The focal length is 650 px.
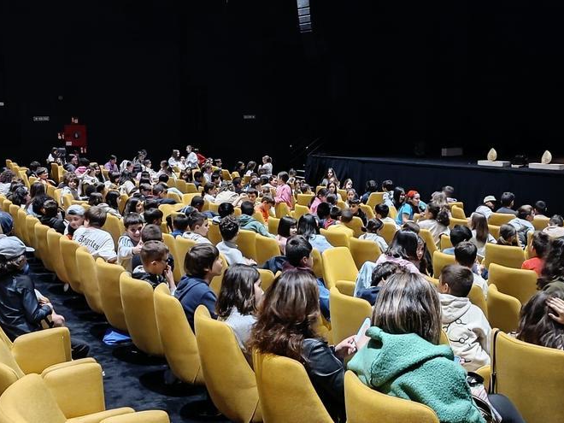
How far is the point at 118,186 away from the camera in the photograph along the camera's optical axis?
11.2 m

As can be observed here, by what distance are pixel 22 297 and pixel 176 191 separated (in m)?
6.38

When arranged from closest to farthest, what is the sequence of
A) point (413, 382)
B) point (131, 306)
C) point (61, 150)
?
point (413, 382), point (131, 306), point (61, 150)

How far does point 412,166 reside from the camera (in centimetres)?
1369

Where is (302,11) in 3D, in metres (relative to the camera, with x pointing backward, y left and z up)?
(-15.80, -0.49, 4.86)

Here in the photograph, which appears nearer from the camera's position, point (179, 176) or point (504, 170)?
point (504, 170)

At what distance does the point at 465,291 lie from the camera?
3.46 m

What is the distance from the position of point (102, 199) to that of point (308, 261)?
4680mm

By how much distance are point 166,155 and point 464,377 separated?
18823 millimetres

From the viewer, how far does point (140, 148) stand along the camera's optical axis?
2013cm

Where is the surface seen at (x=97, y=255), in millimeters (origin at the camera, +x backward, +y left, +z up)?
(-5854, 1658, -392)

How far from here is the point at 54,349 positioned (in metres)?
3.58

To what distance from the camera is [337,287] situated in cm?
459

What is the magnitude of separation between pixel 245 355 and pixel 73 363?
872mm

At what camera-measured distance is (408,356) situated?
2214 millimetres

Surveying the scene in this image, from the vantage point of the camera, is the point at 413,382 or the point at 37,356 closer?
the point at 413,382

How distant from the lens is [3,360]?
2752 millimetres

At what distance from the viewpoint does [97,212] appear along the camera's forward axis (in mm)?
6100

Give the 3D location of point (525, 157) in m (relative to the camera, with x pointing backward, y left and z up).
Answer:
(-13.43, -5.03, 1.11)

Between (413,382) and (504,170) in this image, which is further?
(504,170)

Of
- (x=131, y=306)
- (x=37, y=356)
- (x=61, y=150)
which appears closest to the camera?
(x=37, y=356)

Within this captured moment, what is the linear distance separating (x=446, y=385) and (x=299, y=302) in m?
0.84

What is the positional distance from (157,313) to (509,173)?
939 cm
